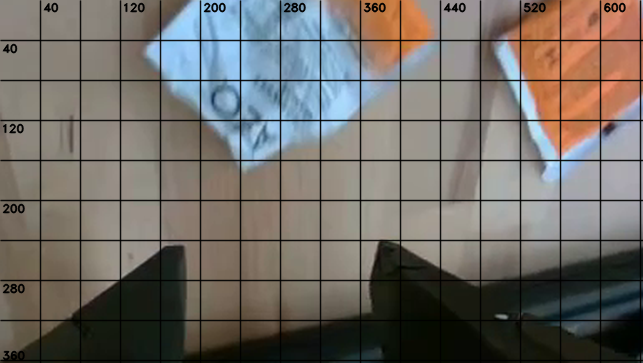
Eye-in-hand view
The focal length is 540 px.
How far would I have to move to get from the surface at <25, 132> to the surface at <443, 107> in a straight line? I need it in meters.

0.149

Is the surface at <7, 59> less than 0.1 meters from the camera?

No

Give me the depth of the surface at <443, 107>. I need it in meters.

0.216

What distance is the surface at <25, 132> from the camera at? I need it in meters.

0.154

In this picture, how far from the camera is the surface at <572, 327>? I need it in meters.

0.291

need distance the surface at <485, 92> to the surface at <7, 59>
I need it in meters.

0.170

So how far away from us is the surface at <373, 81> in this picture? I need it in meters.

0.186

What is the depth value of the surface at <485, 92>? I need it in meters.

0.222

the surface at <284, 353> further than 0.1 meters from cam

Yes

